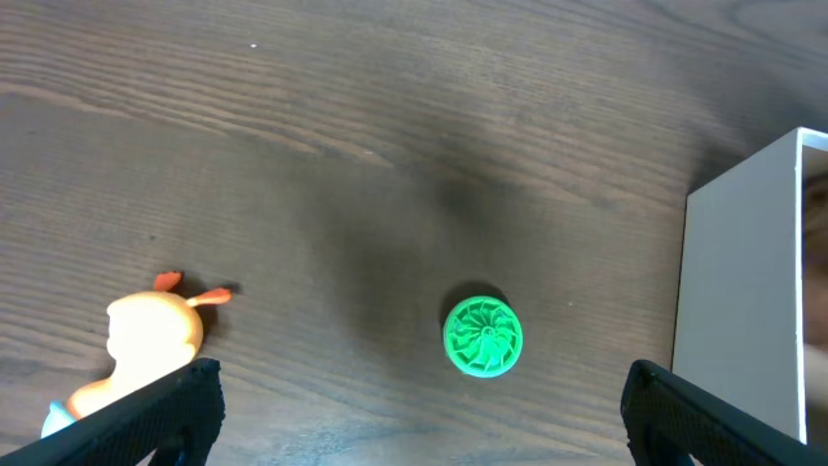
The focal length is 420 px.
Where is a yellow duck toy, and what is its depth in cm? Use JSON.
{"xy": [153, 315], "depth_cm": 25.3}
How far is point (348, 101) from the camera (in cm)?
35.6
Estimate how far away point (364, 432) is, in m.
0.27
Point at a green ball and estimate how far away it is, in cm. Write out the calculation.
Pixel: (481, 330)
Opposite edges: (483, 297), (483, 377)
Size in pixels = 377 - 297 = 80 px
Real size ≈ 5.1 cm
Depth = focal length × real size / size in pixels = 420 × 5.1 / 80 = 26.8 cm
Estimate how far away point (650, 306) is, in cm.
31.2
